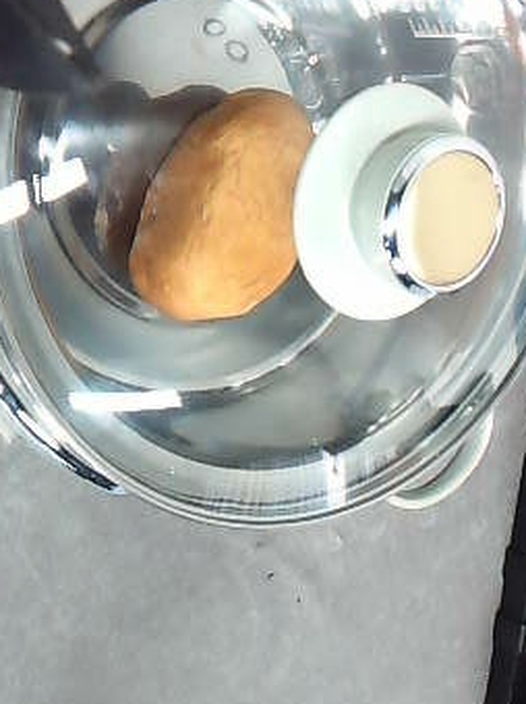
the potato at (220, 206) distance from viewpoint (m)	0.345
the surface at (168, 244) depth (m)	0.351
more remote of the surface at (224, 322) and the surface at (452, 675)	surface at (452, 675)
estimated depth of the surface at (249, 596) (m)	0.532
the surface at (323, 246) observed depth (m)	0.284
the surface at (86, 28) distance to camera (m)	0.379
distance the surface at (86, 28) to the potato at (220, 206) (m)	0.095
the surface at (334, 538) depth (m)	0.556
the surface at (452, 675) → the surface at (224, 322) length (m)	0.365
